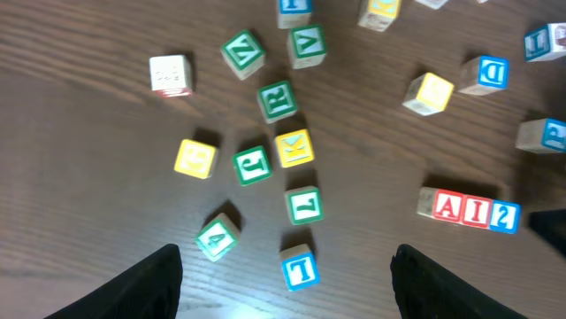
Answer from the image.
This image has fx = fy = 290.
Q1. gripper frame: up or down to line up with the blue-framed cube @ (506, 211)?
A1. Down

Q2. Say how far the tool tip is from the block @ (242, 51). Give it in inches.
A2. ~8.7 in

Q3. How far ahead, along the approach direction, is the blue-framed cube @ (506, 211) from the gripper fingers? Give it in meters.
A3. ~0.162 m

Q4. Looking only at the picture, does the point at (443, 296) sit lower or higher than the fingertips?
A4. Lower

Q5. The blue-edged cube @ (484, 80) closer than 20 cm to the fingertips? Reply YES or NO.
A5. NO

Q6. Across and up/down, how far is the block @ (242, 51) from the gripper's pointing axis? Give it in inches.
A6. Left 1.5 in and up 1.8 in

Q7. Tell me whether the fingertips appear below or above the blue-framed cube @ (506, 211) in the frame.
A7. Below

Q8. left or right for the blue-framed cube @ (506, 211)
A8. Right

